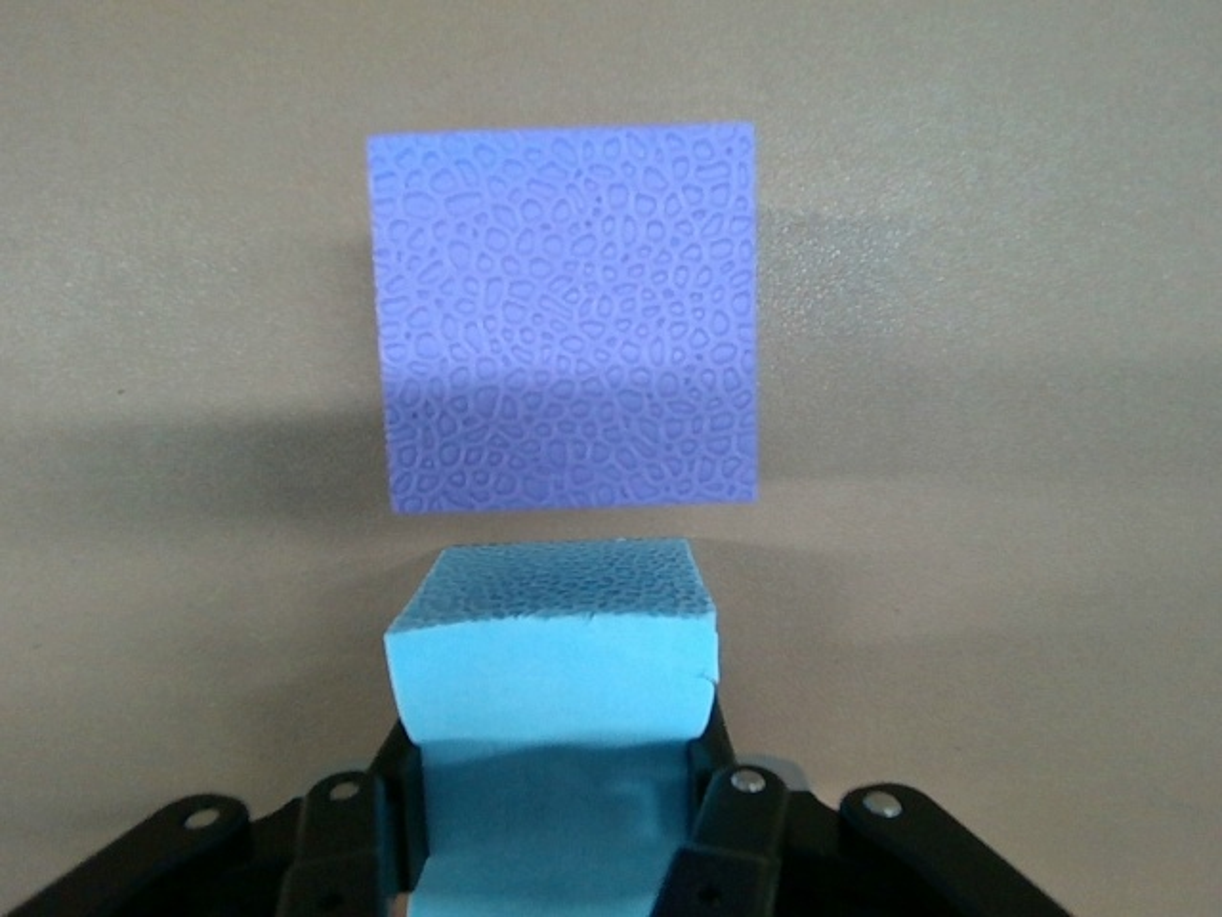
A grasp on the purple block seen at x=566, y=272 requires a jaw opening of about 0.06 m.
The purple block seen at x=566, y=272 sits 0.11 m from the camera.
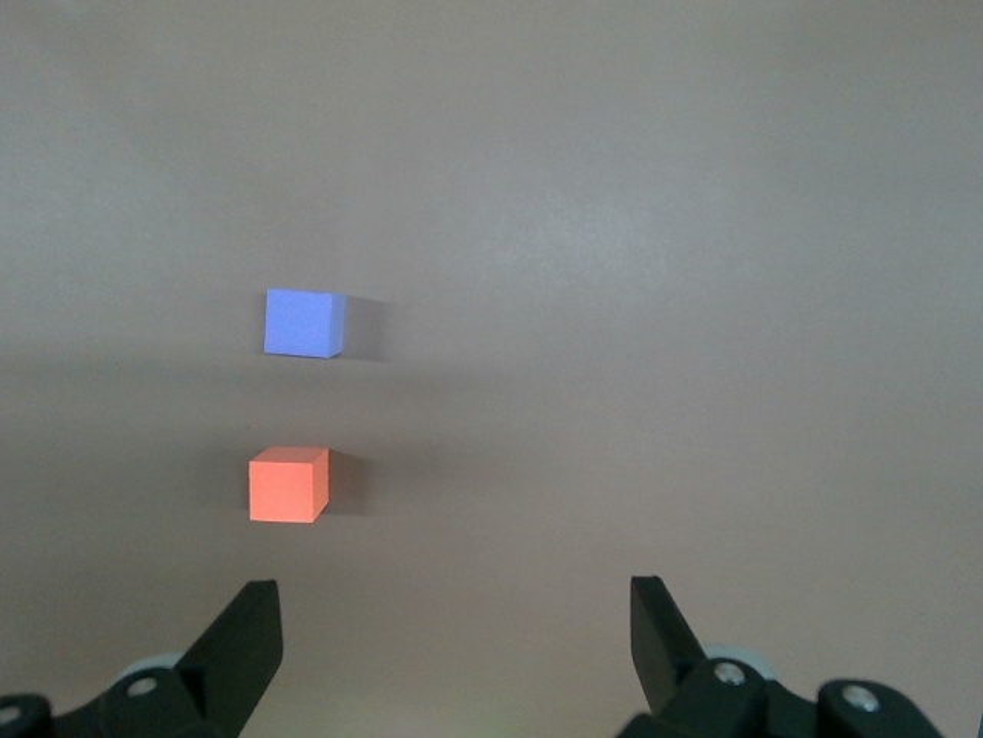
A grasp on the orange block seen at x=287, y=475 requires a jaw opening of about 0.07 m.
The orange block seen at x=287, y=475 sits 0.57 m from the camera.
